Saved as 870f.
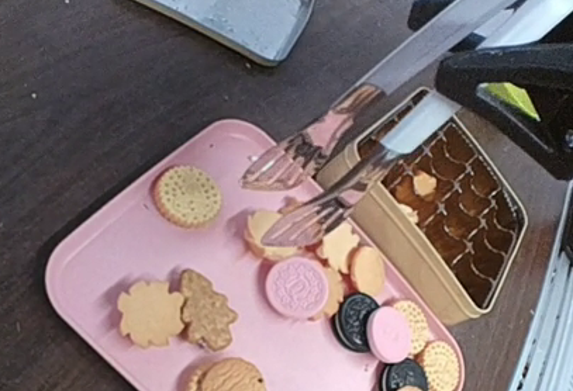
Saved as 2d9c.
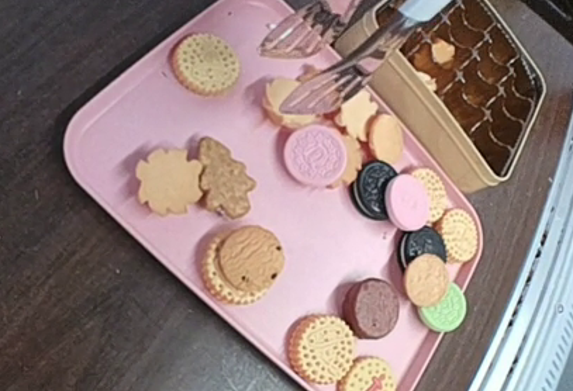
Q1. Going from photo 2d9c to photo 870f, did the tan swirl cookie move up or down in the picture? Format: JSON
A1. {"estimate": "down"}

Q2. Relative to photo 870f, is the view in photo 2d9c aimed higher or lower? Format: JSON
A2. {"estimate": "lower"}

